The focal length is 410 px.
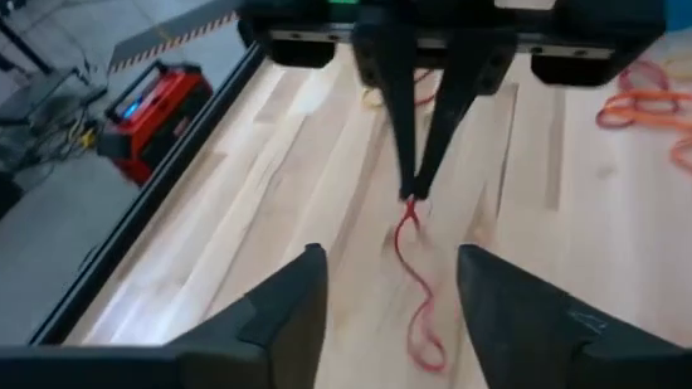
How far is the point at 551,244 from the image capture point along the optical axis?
29.4 cm

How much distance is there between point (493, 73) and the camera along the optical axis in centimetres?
19.4

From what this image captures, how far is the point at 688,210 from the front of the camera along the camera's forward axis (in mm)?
276

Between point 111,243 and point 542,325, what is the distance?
0.450 m

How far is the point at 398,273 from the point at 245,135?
0.904ft

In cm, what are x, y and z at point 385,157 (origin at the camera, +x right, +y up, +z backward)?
(3.9, 3.6, -40.0)

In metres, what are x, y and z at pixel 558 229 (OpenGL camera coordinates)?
(0.158, -0.026, -0.299)

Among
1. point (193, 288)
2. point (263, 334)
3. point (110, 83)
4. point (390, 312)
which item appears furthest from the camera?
point (110, 83)

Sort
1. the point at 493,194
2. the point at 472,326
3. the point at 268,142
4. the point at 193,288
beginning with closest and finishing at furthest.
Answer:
the point at 472,326
the point at 493,194
the point at 193,288
the point at 268,142

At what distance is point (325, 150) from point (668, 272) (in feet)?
1.012

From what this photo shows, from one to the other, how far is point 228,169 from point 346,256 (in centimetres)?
19.9

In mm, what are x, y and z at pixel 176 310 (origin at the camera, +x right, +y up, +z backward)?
(-149, -102, -364)

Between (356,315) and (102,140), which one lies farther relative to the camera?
(102,140)

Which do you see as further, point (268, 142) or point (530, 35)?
point (268, 142)

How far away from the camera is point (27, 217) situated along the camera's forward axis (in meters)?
2.107

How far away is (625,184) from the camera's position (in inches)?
11.94

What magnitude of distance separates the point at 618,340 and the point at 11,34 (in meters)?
3.831

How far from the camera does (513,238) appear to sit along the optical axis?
0.306m

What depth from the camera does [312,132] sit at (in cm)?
46.1

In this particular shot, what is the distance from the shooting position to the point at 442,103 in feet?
0.592

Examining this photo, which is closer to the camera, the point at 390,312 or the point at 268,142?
the point at 390,312

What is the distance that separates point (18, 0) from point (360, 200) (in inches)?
160.33

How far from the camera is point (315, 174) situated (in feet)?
1.368
